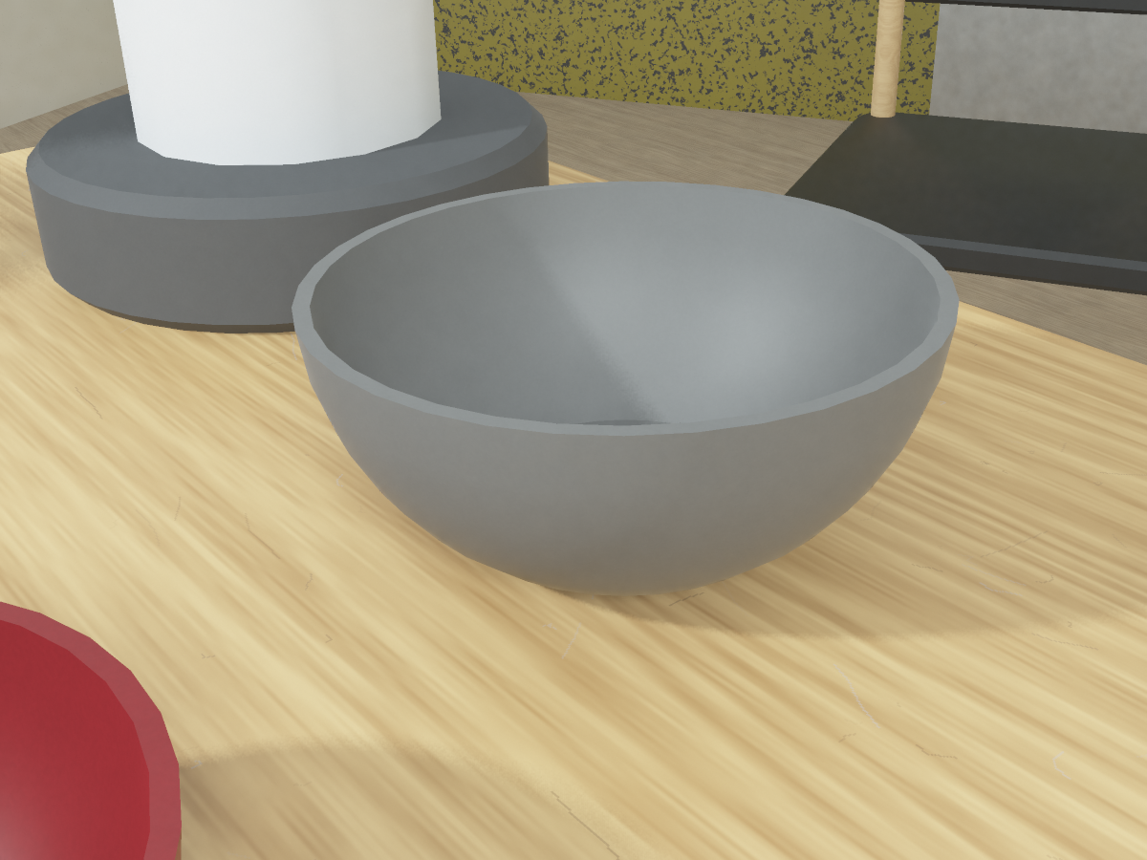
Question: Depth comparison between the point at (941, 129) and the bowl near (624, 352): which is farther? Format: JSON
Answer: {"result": "point at (941, 129)"}

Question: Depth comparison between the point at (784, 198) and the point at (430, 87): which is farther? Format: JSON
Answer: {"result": "point at (430, 87)"}

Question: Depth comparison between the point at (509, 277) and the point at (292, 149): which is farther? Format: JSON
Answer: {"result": "point at (292, 149)"}

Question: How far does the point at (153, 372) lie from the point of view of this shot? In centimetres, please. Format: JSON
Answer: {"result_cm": 32.3}

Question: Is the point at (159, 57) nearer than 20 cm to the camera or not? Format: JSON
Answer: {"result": false}

